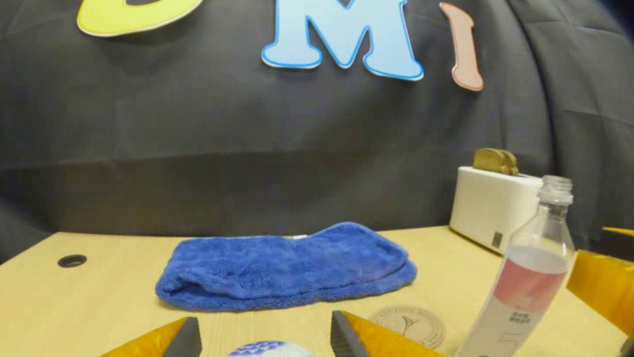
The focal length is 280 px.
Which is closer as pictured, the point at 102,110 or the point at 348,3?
the point at 102,110

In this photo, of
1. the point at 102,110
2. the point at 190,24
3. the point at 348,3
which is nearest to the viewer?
the point at 102,110

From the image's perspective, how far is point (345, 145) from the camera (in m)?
0.598

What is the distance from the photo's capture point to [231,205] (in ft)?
1.792

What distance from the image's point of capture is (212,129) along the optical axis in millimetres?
510

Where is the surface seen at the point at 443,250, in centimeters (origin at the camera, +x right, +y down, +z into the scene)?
(26.1, 15.6, 50.7)

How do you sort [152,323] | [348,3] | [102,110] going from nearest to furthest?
[152,323] → [102,110] → [348,3]

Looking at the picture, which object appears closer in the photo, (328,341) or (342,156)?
(328,341)

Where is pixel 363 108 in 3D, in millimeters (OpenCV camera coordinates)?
(108, -174, 599)

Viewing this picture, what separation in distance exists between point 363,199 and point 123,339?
548 mm

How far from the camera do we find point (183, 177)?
505 millimetres

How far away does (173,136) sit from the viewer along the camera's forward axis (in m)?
0.486

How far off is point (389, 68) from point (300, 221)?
448mm

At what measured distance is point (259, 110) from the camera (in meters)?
0.534

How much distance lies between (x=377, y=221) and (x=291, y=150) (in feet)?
0.914

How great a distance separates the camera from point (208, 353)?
0.211m

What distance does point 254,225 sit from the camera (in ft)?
1.862

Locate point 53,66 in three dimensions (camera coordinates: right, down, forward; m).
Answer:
(-0.526, -0.294, 0.341)

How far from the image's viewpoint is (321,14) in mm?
541

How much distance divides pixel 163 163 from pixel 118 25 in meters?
0.365

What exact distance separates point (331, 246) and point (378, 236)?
82 millimetres

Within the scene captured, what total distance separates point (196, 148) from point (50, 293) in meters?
0.401

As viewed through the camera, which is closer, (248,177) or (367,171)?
(248,177)
